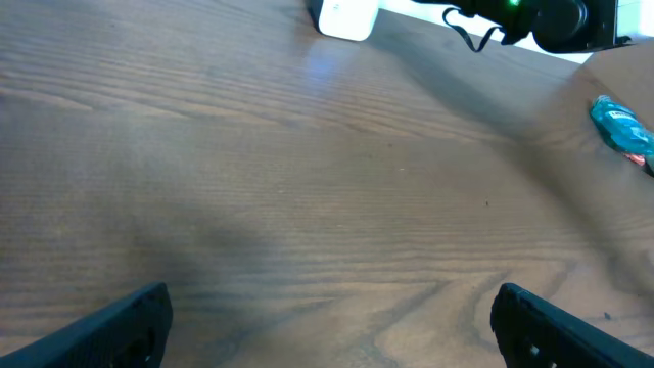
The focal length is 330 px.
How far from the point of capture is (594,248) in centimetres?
40.3

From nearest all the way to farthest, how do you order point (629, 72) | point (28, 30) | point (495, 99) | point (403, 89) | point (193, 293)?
point (193, 293)
point (28, 30)
point (403, 89)
point (495, 99)
point (629, 72)

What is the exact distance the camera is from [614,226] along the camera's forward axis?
452 millimetres

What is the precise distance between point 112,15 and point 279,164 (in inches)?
9.46

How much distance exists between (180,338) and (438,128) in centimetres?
37.4

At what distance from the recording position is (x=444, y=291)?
0.285 meters

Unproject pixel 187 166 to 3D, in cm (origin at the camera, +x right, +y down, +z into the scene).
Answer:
(-11.4, -1.5, 26.6)

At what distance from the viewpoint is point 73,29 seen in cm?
30.8

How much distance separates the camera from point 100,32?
319 millimetres

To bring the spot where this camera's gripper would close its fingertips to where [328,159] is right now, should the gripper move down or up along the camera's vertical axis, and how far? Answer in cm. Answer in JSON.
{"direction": "up", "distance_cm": 5.8}

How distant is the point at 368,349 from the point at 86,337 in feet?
0.660

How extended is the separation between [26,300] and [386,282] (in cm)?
23.1

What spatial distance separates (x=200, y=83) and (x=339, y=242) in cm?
20.7

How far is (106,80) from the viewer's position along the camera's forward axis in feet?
0.943

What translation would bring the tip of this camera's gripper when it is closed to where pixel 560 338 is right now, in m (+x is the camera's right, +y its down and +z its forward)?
(0.047, -0.003, -0.030)

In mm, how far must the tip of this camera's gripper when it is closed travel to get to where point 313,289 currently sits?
155

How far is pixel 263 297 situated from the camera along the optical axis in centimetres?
22.7

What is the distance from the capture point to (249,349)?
0.206 metres

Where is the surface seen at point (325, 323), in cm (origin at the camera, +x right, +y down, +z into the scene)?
(-0.2, 9.7, 23.2)

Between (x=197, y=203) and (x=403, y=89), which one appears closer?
(x=197, y=203)

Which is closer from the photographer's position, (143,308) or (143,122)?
(143,308)

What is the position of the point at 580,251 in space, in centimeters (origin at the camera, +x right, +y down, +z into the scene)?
(29.9, 8.0, 38.9)

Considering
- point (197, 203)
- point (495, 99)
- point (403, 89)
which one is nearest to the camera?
point (197, 203)

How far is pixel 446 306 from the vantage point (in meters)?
0.276

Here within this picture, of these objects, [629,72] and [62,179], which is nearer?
[62,179]

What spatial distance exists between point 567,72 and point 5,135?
3.385 feet

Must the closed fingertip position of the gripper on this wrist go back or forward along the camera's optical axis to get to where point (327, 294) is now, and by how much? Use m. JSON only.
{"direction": "forward", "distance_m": 0.150}
